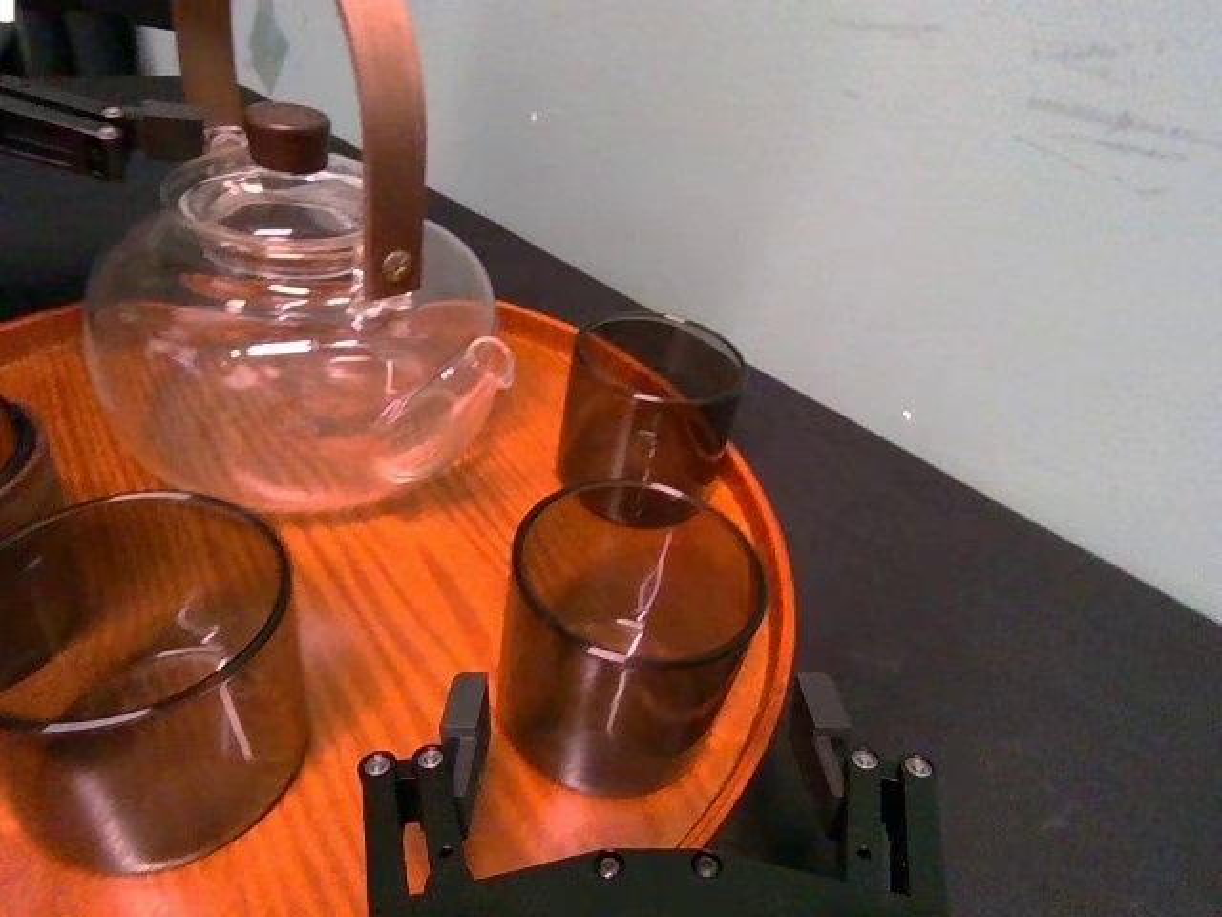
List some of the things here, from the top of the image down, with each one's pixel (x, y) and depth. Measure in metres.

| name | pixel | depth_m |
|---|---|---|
| glass teapot | [291, 331] | 0.229 |
| brown glass cup | [652, 398] | 0.262 |
| round wooden tray | [403, 598] | 0.246 |
| brown glass cup | [634, 610] | 0.241 |
| brown glass cup | [149, 734] | 0.140 |

